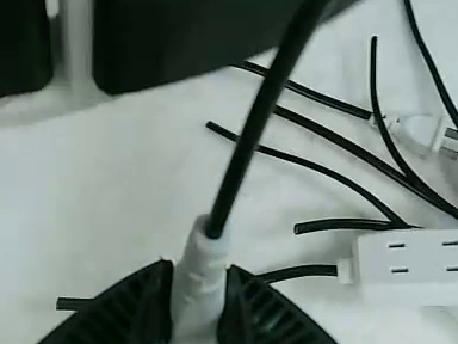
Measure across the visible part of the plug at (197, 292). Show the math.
True size ≈ 1.2 cm
Edge pixels: (172, 289), (224, 297)
Size in pixels = √((224 - 172)² + (297 - 289)²) = 53 px
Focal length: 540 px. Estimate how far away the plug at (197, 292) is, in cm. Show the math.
Depth = focal length × true size / size in pixels = 540 × 1.2 / 53 = 12.2 cm
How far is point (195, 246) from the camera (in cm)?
11.4
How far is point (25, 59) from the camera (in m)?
0.084
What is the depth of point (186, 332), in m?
0.123
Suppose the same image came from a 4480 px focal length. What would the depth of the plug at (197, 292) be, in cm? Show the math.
Depth = focal length × true size / size in pixels = 4480 × 1.2 / 53 = 101.4 cm
